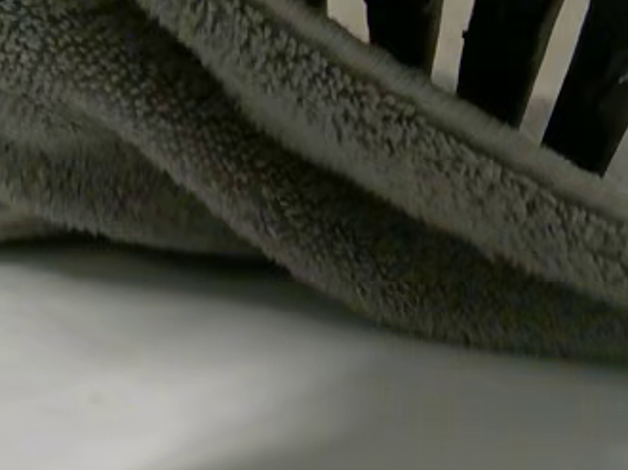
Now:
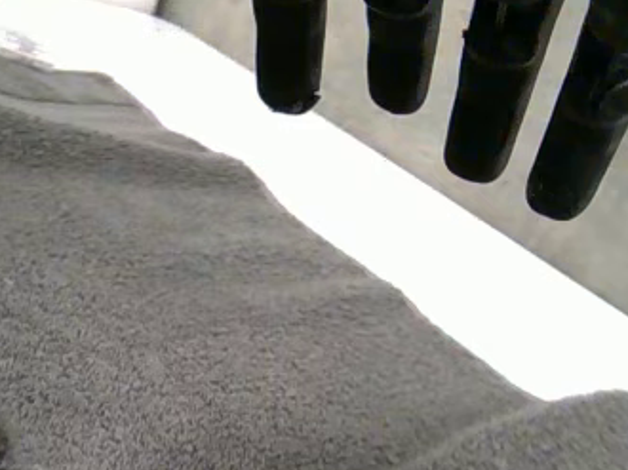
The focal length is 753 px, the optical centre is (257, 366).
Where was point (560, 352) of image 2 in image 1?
out of view
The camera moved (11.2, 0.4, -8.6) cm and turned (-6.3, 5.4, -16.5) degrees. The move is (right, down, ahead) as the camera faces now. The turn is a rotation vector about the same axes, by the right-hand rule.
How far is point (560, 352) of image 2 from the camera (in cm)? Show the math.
Same point in image 1: out of view, so can't triangulate
Depth ≈ 47.2 cm
